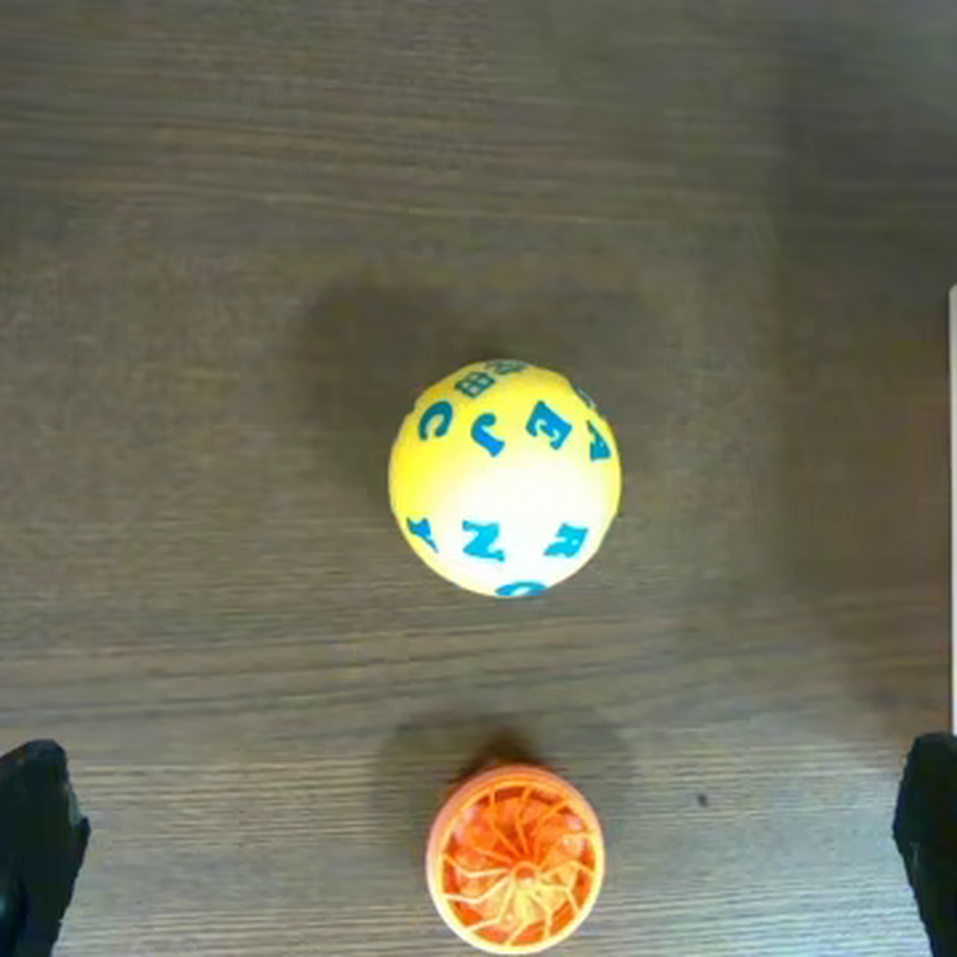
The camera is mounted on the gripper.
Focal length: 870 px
Would the gripper's fingertips need to travel 30cm or less in a straight line to reach the yellow ball? Return a boolean.
True
To move toward the orange disc, should the gripper go up or down in the image?
Down.
